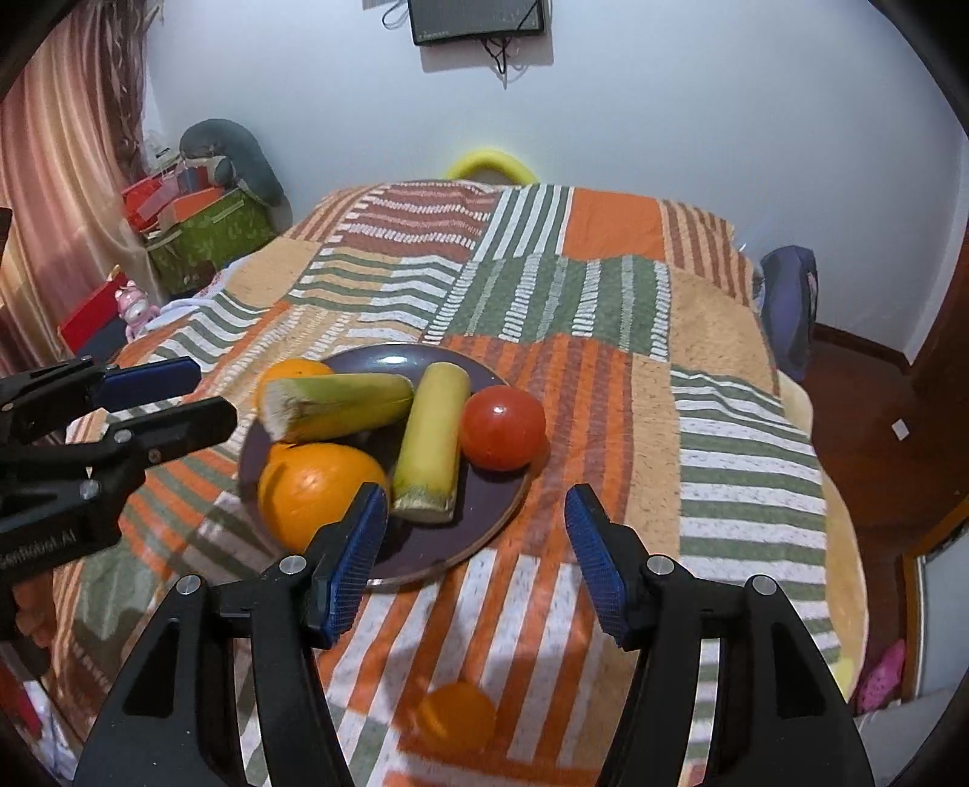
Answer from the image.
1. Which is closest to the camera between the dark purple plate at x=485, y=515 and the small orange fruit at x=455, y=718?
small orange fruit
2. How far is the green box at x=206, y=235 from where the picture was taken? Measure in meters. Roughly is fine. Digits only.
1.07
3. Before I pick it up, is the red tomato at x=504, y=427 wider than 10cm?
no
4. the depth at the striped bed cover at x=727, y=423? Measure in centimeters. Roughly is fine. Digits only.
22
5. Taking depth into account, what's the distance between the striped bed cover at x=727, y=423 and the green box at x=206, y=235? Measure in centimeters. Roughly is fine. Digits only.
161
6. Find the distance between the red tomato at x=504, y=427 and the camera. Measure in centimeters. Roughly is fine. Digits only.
20
